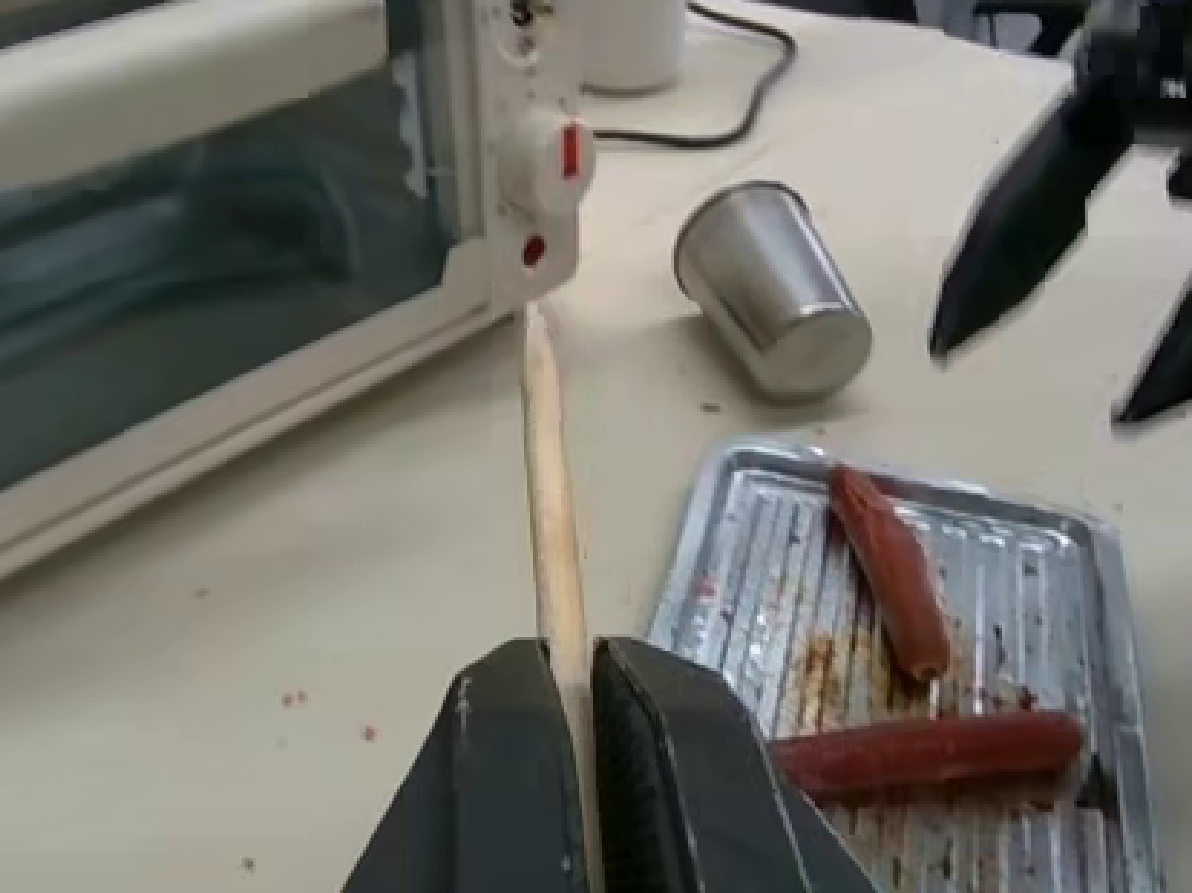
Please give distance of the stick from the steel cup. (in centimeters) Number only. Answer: 32.4
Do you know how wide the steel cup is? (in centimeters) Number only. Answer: 5.3
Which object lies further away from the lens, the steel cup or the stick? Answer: steel cup
